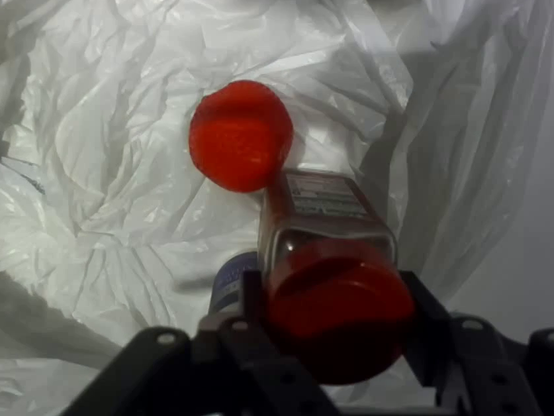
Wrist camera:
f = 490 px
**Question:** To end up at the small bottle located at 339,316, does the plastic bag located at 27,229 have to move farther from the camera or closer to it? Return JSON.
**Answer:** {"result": "closer"}

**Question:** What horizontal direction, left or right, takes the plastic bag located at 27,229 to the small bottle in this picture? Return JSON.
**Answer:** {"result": "right"}

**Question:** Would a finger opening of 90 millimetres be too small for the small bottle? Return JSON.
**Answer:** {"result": false}

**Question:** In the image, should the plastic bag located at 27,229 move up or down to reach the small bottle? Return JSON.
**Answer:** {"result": "down"}

